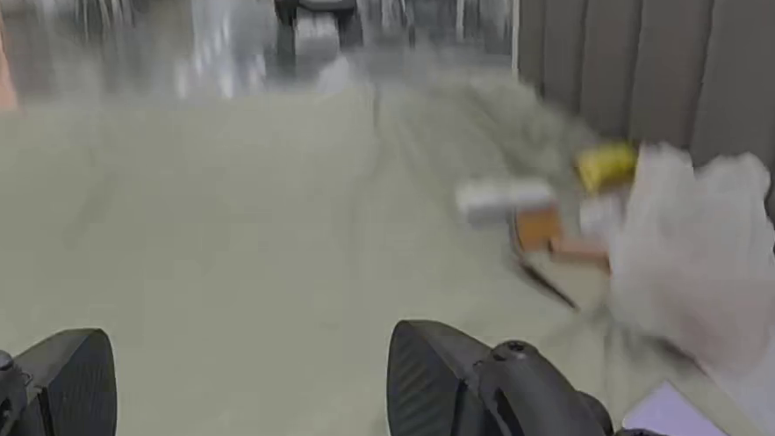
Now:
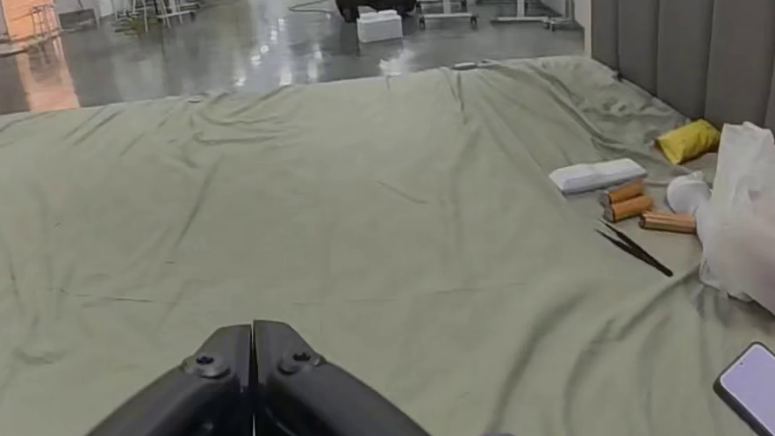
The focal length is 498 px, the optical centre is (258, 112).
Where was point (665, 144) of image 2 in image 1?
[581, 167]
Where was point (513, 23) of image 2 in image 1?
[450, 41]
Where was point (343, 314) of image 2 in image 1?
[223, 333]
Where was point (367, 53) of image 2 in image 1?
[301, 64]
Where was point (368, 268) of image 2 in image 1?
[255, 286]
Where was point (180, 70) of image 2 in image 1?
[118, 70]
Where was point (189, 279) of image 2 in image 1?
[76, 287]
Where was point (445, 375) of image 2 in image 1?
[320, 404]
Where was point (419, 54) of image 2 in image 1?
[354, 67]
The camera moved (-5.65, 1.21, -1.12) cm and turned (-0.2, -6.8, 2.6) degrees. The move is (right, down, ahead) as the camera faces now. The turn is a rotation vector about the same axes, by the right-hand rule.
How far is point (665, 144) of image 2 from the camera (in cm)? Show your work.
Same point in image 1: (581, 167)
Lens distortion: too large to triangulate
Depth by eye: about 61.1 cm
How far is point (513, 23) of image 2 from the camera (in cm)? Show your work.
Same point in image 1: (450, 41)
Lens distortion: too large to triangulate
Depth by eye: about 356.9 cm
